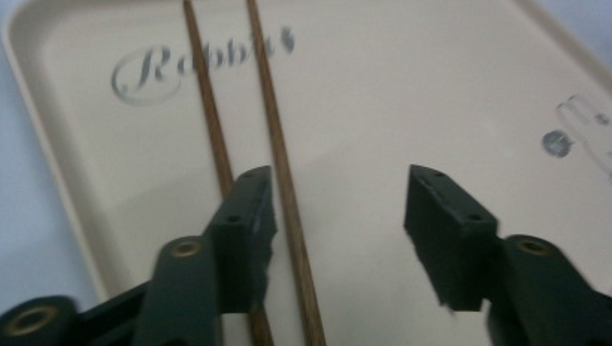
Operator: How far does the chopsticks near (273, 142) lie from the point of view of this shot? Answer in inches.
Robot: 6.1 in
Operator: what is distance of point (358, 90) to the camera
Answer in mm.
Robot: 186 mm
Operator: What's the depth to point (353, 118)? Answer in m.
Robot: 0.175 m
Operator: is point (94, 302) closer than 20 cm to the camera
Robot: yep
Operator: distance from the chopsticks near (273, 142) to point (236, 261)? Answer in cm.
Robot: 8.8 cm
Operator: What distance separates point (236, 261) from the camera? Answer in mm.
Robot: 73 mm
